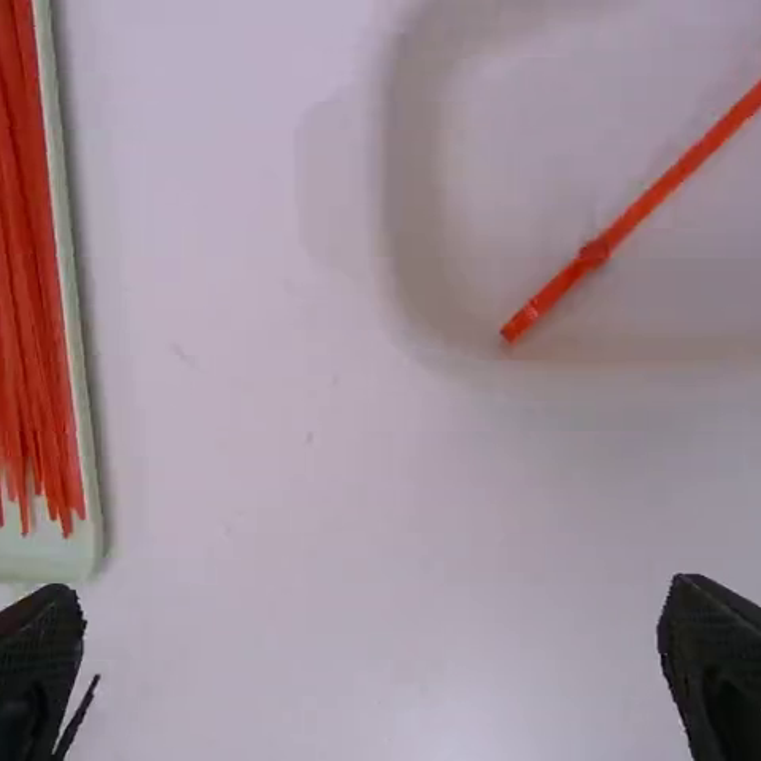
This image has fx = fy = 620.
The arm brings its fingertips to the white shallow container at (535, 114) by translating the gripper 2 inches right, 3 inches up and 7 inches forward.
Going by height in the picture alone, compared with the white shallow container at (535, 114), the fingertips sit lower.
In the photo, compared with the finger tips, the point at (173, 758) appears lower.
